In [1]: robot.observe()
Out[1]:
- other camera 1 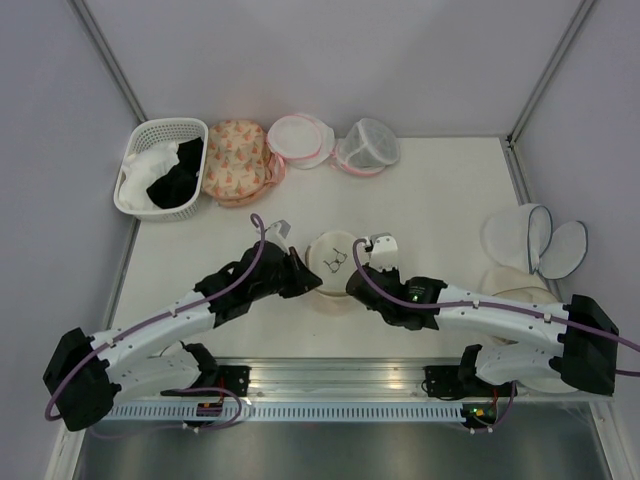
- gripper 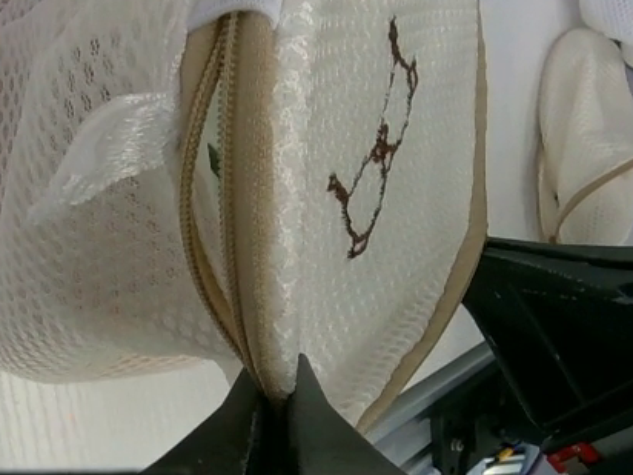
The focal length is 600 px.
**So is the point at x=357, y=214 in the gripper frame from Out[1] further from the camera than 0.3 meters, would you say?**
No.

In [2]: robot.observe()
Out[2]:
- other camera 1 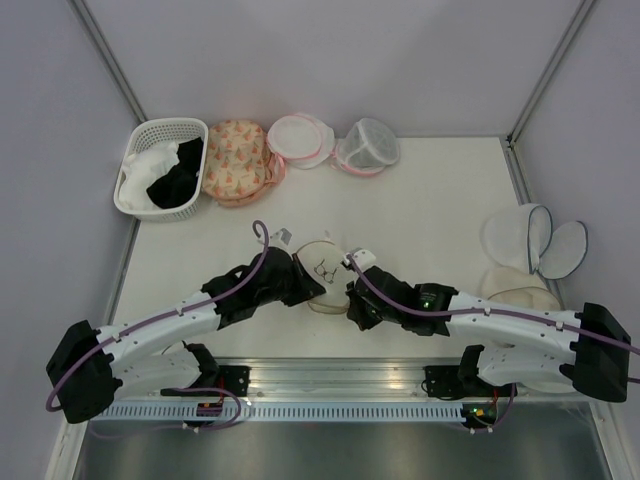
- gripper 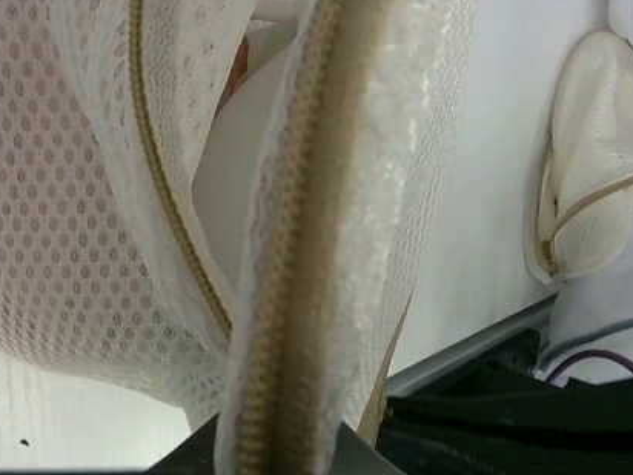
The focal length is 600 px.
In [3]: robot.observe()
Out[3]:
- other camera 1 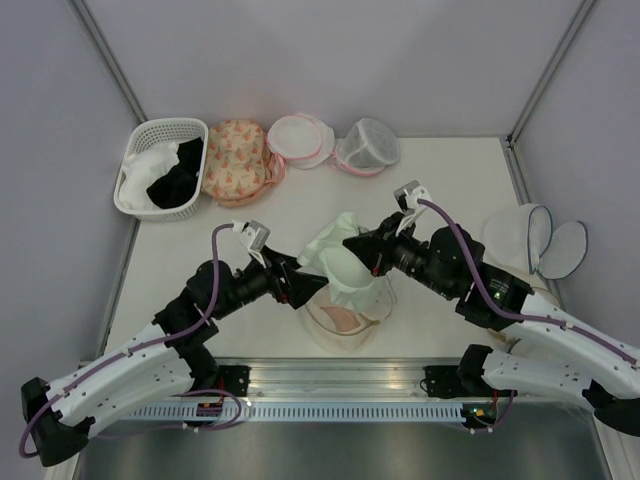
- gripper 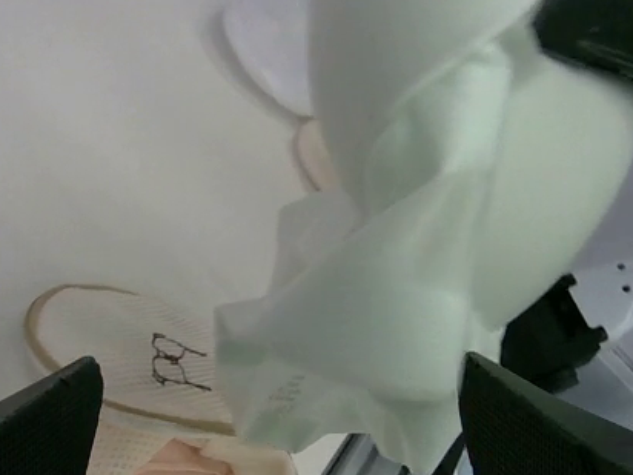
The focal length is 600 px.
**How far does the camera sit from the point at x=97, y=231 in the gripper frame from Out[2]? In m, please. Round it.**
0.13

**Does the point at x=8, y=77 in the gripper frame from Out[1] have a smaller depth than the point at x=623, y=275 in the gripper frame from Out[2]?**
Yes.

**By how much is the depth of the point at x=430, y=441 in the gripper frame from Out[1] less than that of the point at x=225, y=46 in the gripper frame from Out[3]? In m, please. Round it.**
0.24

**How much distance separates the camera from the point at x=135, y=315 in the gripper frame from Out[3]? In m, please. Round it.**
0.39

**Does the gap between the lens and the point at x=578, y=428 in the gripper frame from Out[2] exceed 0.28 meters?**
No.

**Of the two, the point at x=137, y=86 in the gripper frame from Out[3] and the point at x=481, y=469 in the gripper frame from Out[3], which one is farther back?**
point at x=137, y=86 in the gripper frame from Out[3]

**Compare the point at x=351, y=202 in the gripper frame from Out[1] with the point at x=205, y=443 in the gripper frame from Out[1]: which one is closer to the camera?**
point at x=205, y=443 in the gripper frame from Out[1]

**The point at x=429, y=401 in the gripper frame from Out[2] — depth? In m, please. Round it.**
0.20

